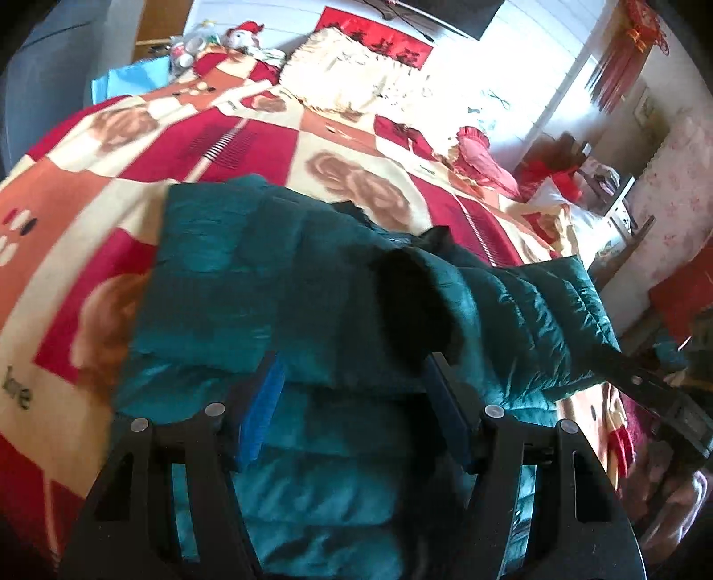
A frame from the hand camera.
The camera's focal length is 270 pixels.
- If I'm looking through this camera, how far away is the point at (351, 356)?
a: 27.1 cm b: 16.4 cm c: 44.9 cm
- b: 16.4 cm
- What distance separates the cream fringed pillow near (348, 76) from the camera?
a: 68.0 cm b: 34.8 cm
- a: 68.0 cm
- Along the viewing direction, how far away is the teal quilted puffer jacket near (276, 286)?
a: 17.0 cm b: 26.6 cm c: 41.6 cm d: 10.9 cm
- a: 17.0 cm
- Depth to the red cushion near (477, 152), please.
a: 118.6 cm b: 40.0 cm c: 82.5 cm d: 57.4 cm
- c: 82.5 cm
- Does the point at (317, 78) appear closer to the camera than the point at (339, 491) in this picture?
a: No b: Yes
- a: No
- how far between the red cushion near (477, 152) and the cream fringed pillow near (348, 76)
a: 51.9 cm b: 32.7 cm c: 82.3 cm
- a: 51.9 cm
- How far away does the point at (426, 465) sit from the point where this was shot?
a: 14.8 cm b: 8.7 cm c: 25.2 cm
- a: 14.8 cm
